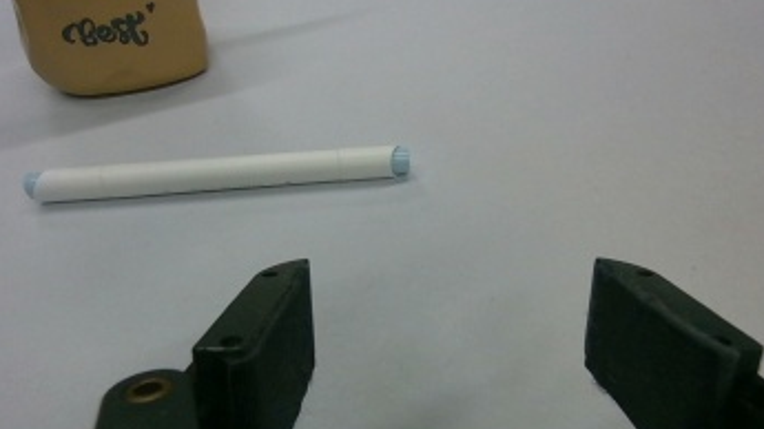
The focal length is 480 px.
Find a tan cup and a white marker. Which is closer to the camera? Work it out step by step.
Tan cup: pixel (111, 36), depth ~ 20.6 cm
White marker: pixel (218, 173), depth ~ 18.4 cm
Comparison: 18.4 < 20.6
Closer: white marker
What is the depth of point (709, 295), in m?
0.165
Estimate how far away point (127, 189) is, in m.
0.181
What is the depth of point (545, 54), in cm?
26.8
